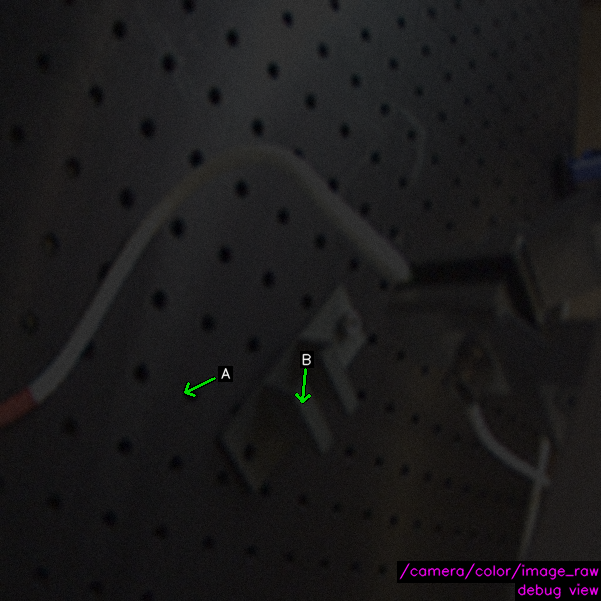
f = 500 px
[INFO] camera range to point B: 21.3 cm.
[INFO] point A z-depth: 21.1 cm.
